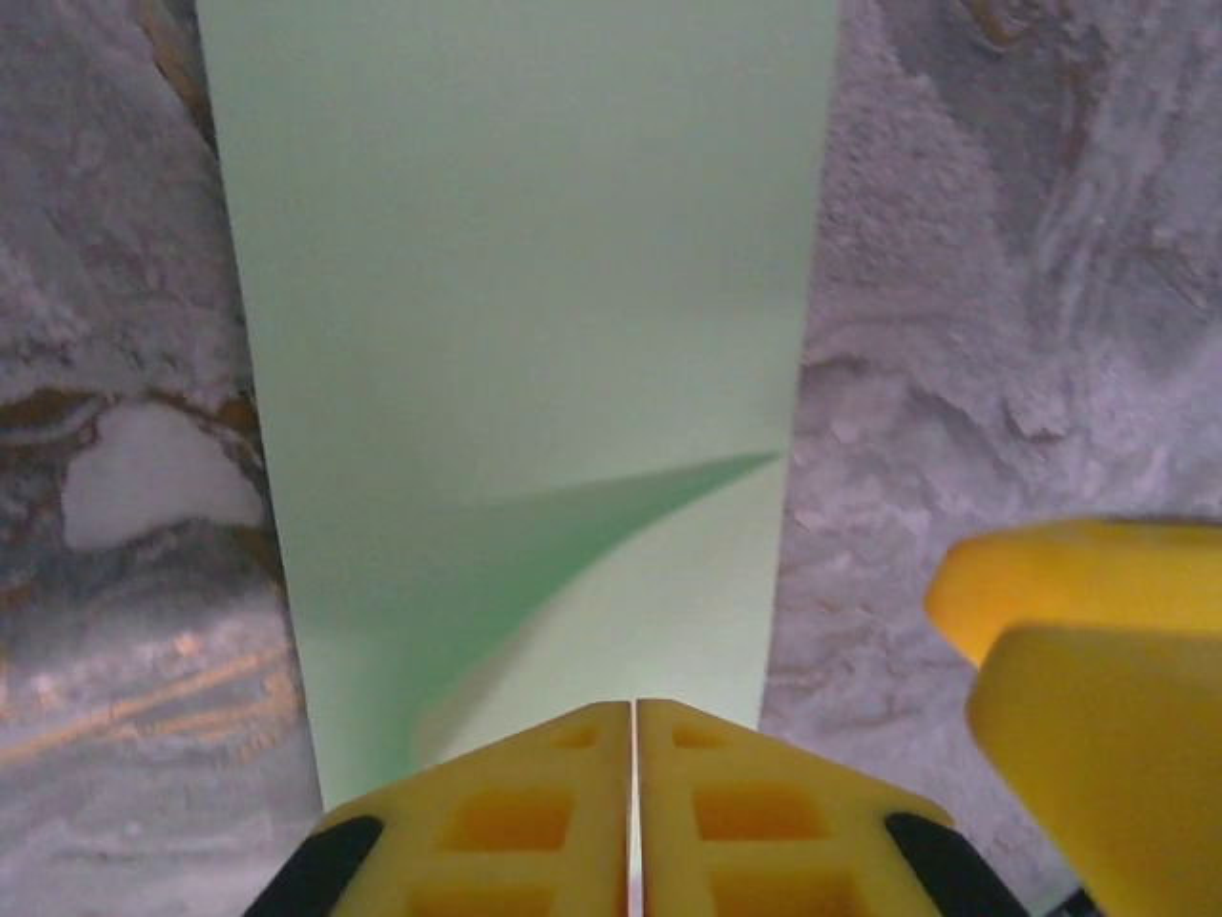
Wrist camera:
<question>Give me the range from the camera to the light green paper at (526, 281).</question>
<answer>11.0 centimetres</answer>
